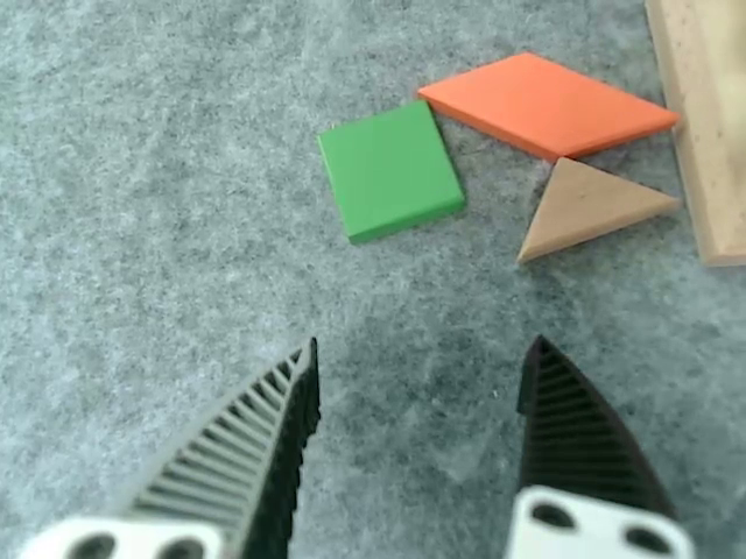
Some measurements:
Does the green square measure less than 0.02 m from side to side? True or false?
false
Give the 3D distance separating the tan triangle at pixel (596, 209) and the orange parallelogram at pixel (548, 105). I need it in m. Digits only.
0.032
